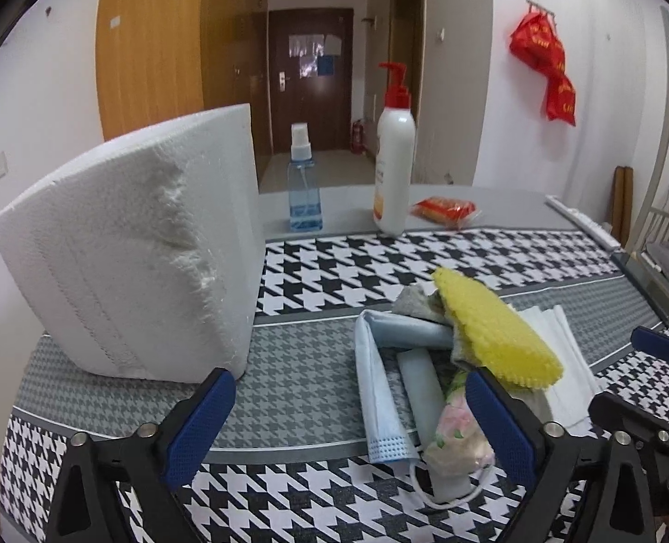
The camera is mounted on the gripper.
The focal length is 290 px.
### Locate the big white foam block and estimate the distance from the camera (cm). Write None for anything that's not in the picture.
(130, 262), 11.1 cm

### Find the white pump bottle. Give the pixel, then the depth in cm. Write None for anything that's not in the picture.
(393, 169), 28.4 cm

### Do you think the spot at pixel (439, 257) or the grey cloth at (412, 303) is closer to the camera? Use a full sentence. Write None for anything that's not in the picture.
Of the two, the spot at pixel (439, 257) and the grey cloth at (412, 303), the one nearest the camera is the grey cloth at (412, 303).

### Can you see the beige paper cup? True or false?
false

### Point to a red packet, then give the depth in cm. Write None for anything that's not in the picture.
(444, 208), 35.1 cm

